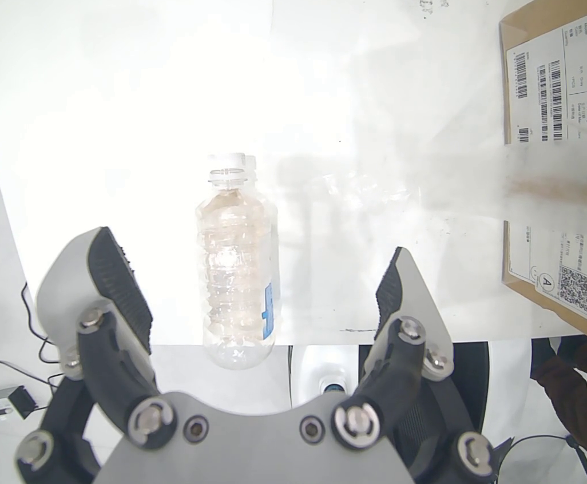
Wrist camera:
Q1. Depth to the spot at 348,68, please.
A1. Looks like 0.228 meters.

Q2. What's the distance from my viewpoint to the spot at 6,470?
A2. 1.081 meters.

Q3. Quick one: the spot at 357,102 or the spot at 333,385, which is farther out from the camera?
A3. The spot at 333,385 is more distant.

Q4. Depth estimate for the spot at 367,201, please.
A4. Around 0.260 meters.

